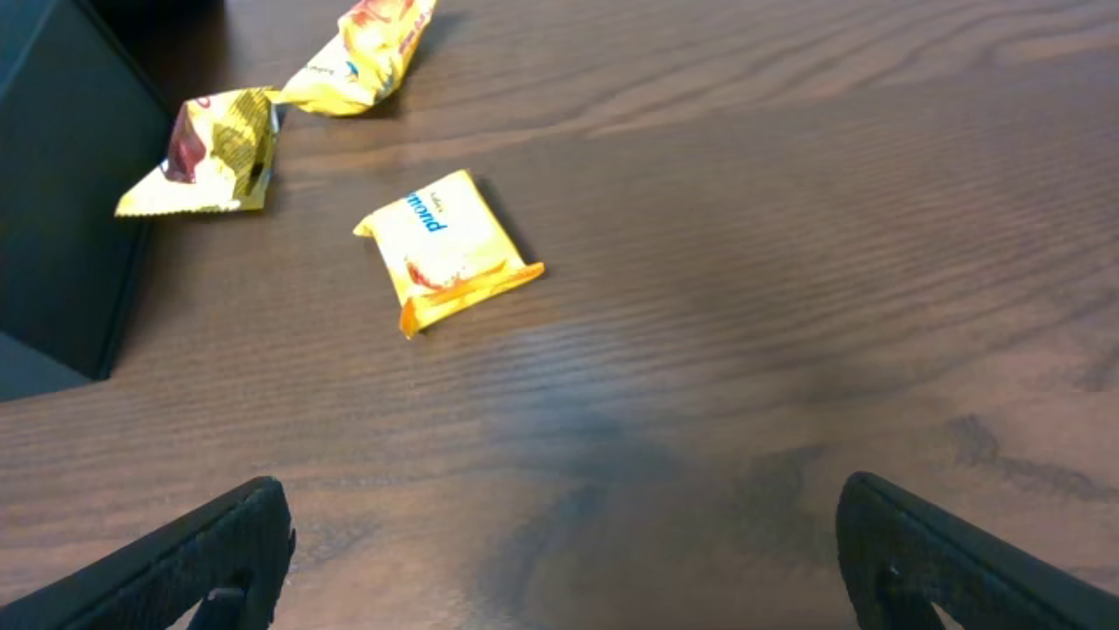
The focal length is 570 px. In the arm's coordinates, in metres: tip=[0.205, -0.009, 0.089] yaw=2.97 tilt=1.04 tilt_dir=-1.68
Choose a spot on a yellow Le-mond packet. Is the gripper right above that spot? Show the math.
Yellow Le-mond packet: pixel (451, 259)
Going straight down, the gripper lands at: (588, 607)
Error right in the image ~ -0.050 m
Error up in the image ~ 0.121 m
Image right, in the arm's axes = (cos(yaw), sin(yaw)) = (cos(2.97), sin(2.97)) = (-0.985, 0.171)
Image up, in the arm's axes = (-sin(yaw), cos(yaw)) = (-0.171, -0.985)
Move = error right * image right + error up * image up = -0.050 * (-0.985, 0.171) + 0.121 * (-0.171, -0.985) = (0.029, -0.128) m
New position = tip + move = (0.205, -0.009) + (0.029, -0.128) = (0.234, -0.137) m
Distance to move = sqrt(0.029**2 + (-0.128)**2) = 0.131 m
Lined up (within 0.02 m)? 0.131 >= 0.02, so no
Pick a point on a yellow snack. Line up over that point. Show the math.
Yellow snack: pixel (212, 175)
Going straight down, the gripper lands at: (588, 607)
Error right in the image ~ -0.168 m
Error up in the image ~ 0.173 m
Image right, in the arm's axes = (cos(yaw), sin(yaw)) = (cos(2.97), sin(2.97)) = (-0.985, 0.171)
Image up, in the arm's axes = (-sin(yaw), cos(yaw)) = (-0.171, -0.985)
Move = error right * image right + error up * image up = -0.168 * (-0.985, 0.171) + 0.173 * (-0.171, -0.985) = (0.136, -0.199) m
New position = tip + move = (0.205, -0.009) + (0.136, -0.199) = (0.341, -0.208) m
Distance to move = sqrt(0.136**2 + (-0.199)**2) = 0.241 m
Already lined up (within 0.02 m)? 0.241 >= 0.02, so no
